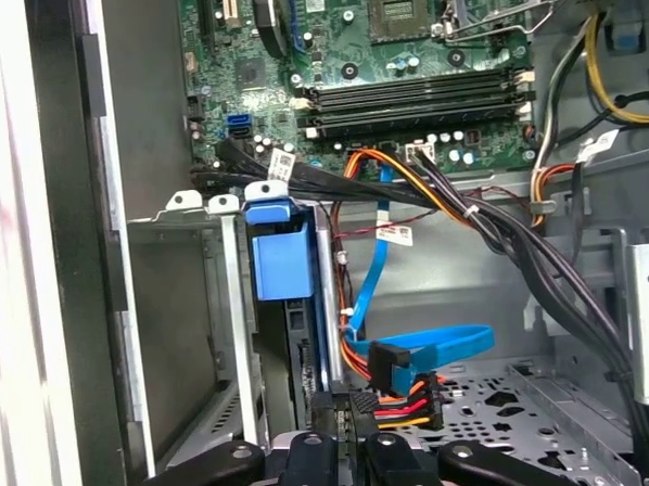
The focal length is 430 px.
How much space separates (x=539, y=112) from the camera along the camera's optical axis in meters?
0.307

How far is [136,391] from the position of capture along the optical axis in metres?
0.167

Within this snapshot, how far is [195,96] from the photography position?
12.11 inches

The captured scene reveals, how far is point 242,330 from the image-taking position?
0.583ft

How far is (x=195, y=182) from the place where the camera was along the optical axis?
298mm

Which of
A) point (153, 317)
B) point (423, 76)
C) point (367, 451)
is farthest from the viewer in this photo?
point (423, 76)

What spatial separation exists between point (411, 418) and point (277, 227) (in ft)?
0.317

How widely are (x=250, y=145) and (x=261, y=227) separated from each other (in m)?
0.144

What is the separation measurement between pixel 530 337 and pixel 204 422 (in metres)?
0.238

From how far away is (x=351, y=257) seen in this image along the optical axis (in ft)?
1.081

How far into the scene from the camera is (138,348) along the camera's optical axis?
16.8 cm

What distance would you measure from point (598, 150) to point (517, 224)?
55 mm

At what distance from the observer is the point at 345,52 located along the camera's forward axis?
1.014 ft

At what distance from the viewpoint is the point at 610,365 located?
0.195 meters

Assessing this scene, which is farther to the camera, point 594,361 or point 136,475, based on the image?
point 594,361

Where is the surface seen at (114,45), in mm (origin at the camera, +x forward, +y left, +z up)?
(201, 99, 94)

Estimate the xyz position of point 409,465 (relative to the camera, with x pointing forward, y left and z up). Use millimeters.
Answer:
(99, -20, -52)

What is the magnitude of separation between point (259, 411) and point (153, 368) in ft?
0.225

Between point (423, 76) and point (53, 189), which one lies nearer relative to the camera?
point (53, 189)

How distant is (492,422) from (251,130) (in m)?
0.245

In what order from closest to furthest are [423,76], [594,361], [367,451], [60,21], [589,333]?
[367,451], [60,21], [589,333], [594,361], [423,76]

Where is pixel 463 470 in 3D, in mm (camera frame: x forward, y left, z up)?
(104, -34, -55)
